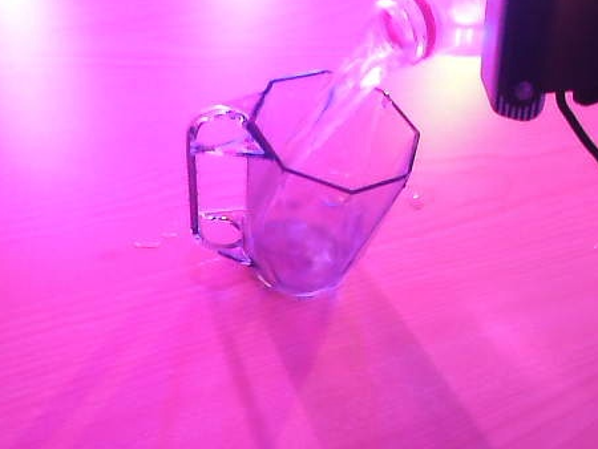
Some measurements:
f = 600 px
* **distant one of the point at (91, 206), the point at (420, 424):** the point at (91, 206)
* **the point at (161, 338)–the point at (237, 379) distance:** 1.8 in
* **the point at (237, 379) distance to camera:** 12.0 in
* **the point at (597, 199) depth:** 17.8 in
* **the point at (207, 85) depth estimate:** 17.6 in
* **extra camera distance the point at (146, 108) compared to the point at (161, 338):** 4.2 in
